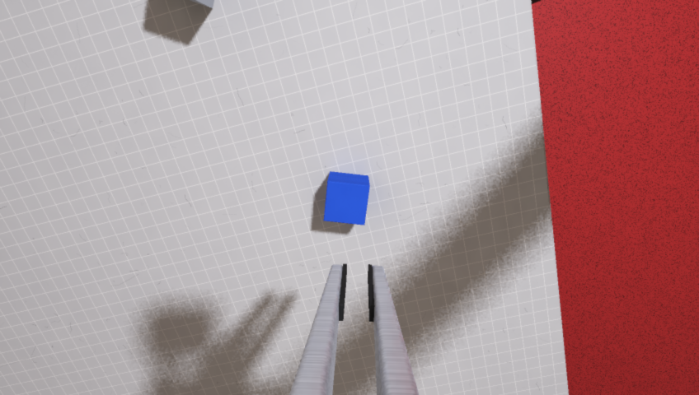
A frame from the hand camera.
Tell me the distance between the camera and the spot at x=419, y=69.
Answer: 0.26 metres
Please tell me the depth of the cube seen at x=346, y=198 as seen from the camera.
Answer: 0.26 metres
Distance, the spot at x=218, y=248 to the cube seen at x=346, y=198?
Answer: 0.12 metres
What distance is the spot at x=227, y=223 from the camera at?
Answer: 0.30 metres
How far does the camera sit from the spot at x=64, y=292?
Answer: 0.32 metres
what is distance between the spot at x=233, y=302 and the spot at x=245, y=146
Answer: 0.14 metres
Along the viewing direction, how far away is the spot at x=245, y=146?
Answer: 0.28 metres
